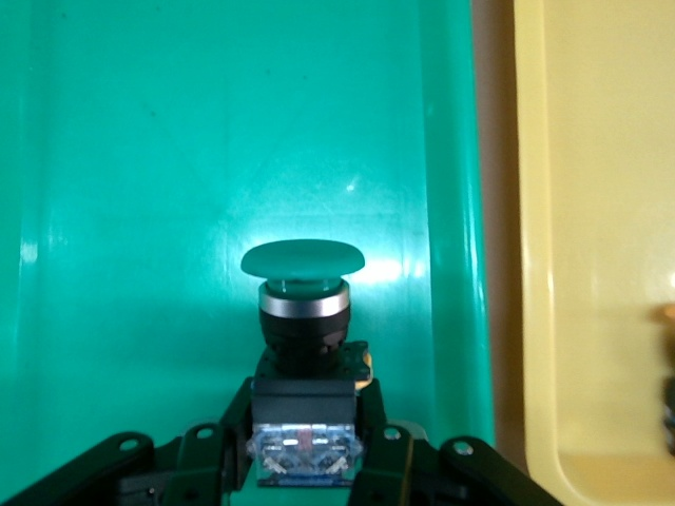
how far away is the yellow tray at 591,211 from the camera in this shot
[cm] 21.8cm
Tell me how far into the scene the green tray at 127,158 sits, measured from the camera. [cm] 21.5cm
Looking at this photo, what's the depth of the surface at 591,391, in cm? 21.0cm
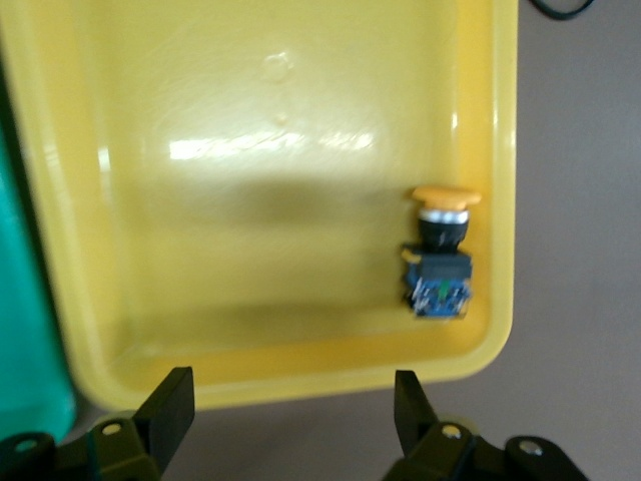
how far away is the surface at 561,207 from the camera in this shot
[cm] 26.1cm
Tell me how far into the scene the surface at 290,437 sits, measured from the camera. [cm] 27.3cm
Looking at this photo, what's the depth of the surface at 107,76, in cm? 22.0cm
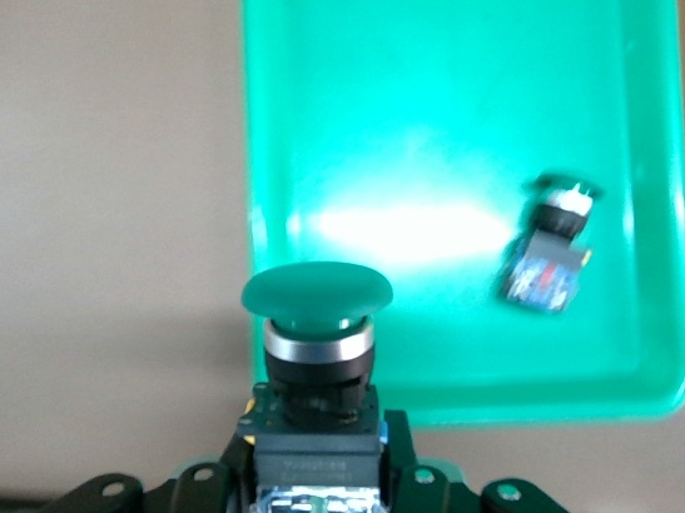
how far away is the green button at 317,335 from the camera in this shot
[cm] 11.9cm
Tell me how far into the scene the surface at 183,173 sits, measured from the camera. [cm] 30.9cm
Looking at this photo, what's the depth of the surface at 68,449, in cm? 30.6cm
